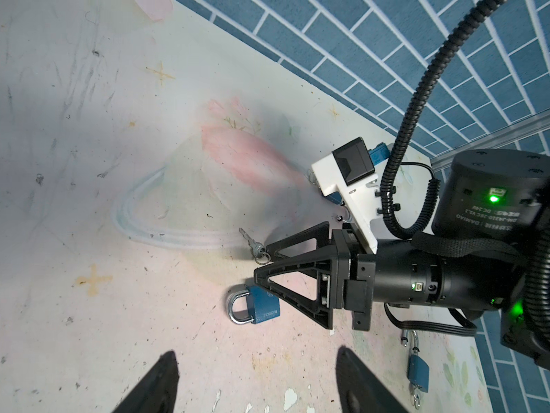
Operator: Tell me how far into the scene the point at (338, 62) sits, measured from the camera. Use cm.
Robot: 44 cm.
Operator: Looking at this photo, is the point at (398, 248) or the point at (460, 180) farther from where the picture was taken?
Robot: The point at (398, 248).
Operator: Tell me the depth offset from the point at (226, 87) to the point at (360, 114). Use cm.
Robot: 24 cm.
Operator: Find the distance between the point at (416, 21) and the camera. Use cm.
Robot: 39 cm.
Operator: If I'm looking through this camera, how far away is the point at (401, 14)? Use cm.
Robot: 38 cm.
